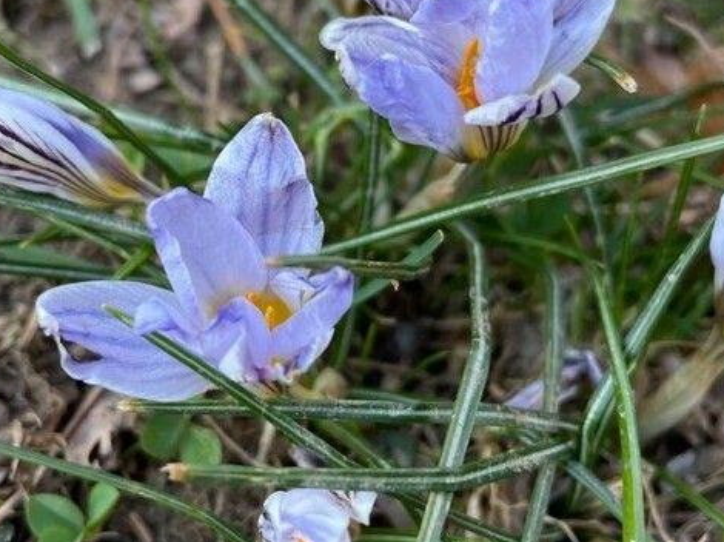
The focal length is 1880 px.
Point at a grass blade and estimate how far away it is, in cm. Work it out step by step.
Pixel: (381, 476)
Edges: (171, 479), (569, 451)
Size in pixels = √((569 − 171)² + (479 − 451)²) = 399 px
Actual size ≈ 6.2 cm
Depth = focal length × actual size / size in pixels = 1880 × 6.2 / 399 = 29.2 cm
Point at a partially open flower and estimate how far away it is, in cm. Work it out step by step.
Pixel: (213, 281)
Edges: (80, 379), (315, 200)
Size in pixels = √((315 − 80)² + (379 − 200)²) = 295 px
Actual size ≈ 4.5 cm
Depth = focal length × actual size / size in pixels = 1880 × 4.5 / 295 = 28.7 cm
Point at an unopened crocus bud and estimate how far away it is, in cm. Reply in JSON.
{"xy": [25, 140], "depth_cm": 30.2}
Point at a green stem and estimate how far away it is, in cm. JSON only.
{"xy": [455, 428], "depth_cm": 29.7}
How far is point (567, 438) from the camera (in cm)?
32.0
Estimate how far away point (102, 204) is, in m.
0.32
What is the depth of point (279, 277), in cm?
29.8
